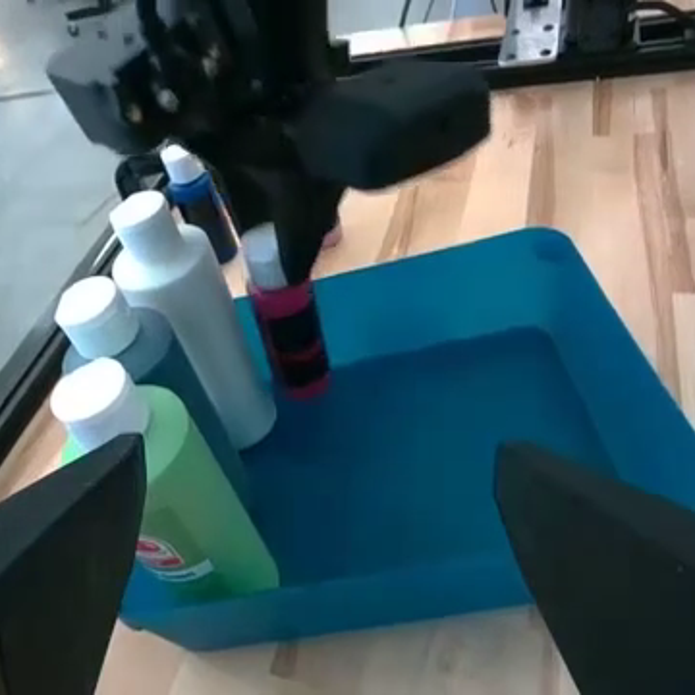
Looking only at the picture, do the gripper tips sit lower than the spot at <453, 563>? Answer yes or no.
no
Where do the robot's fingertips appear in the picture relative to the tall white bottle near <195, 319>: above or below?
below
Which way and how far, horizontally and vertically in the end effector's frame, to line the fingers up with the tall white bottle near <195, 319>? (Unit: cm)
left: 4.4 centimeters, down: 3.3 centimeters
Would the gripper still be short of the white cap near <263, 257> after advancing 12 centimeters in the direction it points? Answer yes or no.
yes
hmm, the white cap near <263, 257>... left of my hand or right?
left
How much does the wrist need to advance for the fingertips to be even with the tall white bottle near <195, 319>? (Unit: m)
0.194 meters
